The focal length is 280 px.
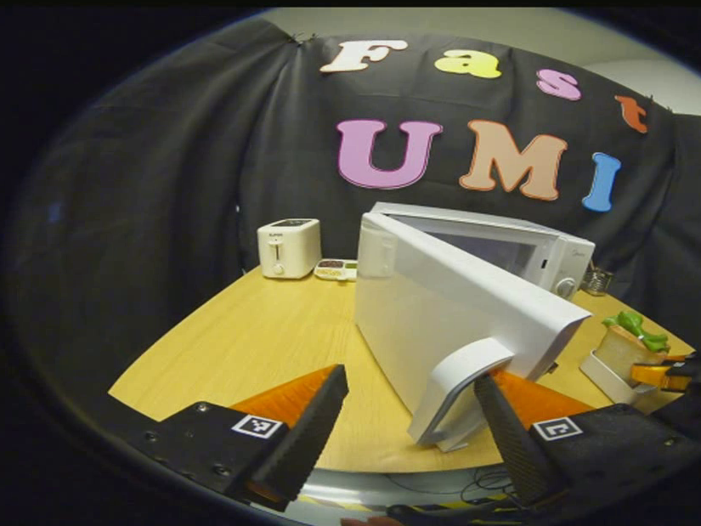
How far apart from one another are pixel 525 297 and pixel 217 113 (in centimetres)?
83.3

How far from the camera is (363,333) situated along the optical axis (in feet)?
1.36

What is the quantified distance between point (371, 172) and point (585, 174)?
0.72m

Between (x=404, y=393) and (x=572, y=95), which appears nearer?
(x=404, y=393)

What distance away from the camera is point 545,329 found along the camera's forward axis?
0.10 metres

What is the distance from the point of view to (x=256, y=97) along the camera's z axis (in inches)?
25.90

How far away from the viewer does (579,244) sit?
1.081ft

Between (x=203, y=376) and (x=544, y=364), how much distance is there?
0.40 meters

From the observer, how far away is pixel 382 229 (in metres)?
0.30

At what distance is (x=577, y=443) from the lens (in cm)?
4.2

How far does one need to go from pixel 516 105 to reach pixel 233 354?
3.277 ft

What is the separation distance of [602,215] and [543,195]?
0.25m

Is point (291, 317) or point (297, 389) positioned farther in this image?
point (291, 317)

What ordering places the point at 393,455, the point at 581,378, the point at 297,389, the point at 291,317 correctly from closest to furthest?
the point at 297,389, the point at 393,455, the point at 581,378, the point at 291,317

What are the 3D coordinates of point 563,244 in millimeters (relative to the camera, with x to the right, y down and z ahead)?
(337, -39, 337)

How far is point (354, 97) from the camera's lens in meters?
0.66

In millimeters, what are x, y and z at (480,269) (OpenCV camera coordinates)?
(86, 5, 165)

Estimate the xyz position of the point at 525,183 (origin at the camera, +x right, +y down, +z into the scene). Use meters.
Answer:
(0.520, -0.292, 0.674)

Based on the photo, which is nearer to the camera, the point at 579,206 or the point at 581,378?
the point at 581,378

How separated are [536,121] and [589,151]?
235 mm

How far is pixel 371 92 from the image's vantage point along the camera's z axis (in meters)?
0.64

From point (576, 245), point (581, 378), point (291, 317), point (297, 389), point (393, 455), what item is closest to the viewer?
point (297, 389)

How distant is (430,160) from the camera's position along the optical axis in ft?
2.30
